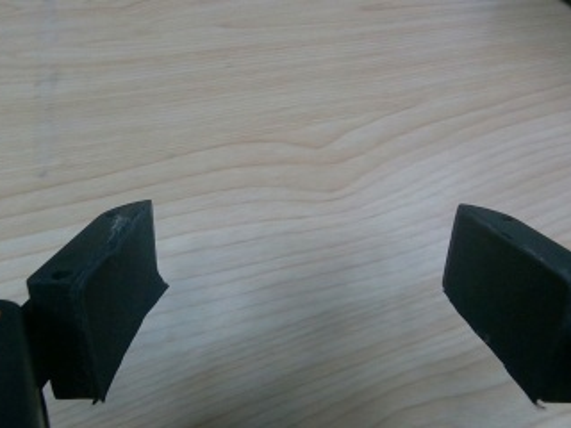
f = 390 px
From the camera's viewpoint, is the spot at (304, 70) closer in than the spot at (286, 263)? No.
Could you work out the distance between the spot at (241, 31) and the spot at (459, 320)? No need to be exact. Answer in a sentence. A string stretched from the spot at (241, 31) to the spot at (459, 320) would measure 19 cm.
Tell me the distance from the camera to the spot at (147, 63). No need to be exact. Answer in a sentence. The depth at the spot at (147, 63) is 20 cm.
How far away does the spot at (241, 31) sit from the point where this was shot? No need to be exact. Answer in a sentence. Measured from the camera, the spot at (241, 31) is 22 cm away.
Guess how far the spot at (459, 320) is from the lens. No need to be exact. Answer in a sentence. The depth at the spot at (459, 320) is 13 cm.
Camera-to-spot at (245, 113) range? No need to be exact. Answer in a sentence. Relative to the camera, the spot at (245, 113) sits at a depth of 18 cm.
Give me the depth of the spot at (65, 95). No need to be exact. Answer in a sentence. The spot at (65, 95) appears at a camera distance of 18 cm.
